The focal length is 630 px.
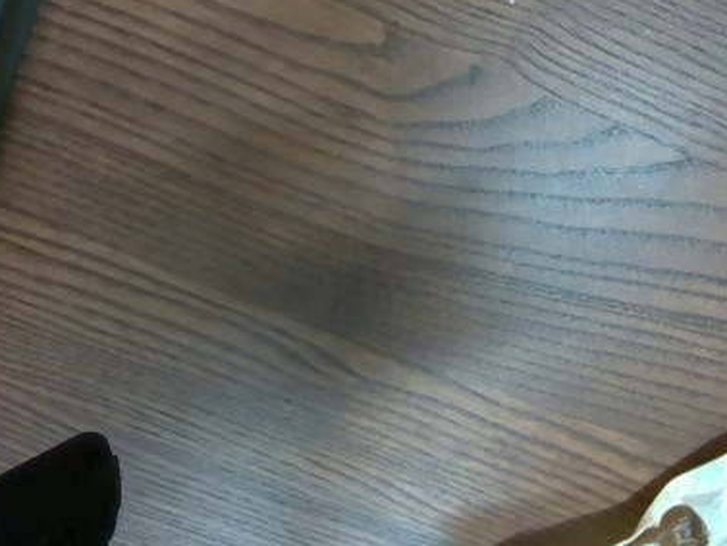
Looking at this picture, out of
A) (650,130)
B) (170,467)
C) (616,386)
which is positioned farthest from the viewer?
(170,467)

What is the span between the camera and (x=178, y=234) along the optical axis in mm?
259

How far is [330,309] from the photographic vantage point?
260 mm

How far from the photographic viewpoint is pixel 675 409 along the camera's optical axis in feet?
0.84

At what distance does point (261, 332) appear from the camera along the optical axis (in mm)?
264

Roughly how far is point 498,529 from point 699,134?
18.8cm

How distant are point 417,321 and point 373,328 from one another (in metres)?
0.02

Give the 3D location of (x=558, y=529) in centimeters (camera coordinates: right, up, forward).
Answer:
(8.6, -11.3, 27.2)

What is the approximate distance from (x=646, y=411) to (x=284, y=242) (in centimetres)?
16.9

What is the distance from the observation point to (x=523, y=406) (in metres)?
0.26

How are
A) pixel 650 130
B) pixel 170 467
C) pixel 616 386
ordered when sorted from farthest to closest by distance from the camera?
pixel 170 467 > pixel 616 386 > pixel 650 130

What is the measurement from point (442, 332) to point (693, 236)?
0.11m

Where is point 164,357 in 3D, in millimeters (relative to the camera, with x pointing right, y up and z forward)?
(-80, -34, 269)

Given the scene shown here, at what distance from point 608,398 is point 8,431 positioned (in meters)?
0.25

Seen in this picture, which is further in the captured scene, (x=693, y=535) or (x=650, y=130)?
(x=693, y=535)

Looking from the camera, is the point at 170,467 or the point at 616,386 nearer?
the point at 616,386

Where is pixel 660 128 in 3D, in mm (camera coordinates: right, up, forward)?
(119, 58, 236)

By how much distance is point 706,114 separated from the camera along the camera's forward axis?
0.23m

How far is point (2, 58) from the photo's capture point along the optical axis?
0.23 metres

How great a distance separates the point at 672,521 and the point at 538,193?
15.9 cm

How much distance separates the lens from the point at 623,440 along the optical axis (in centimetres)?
26.2

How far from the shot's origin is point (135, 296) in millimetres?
265
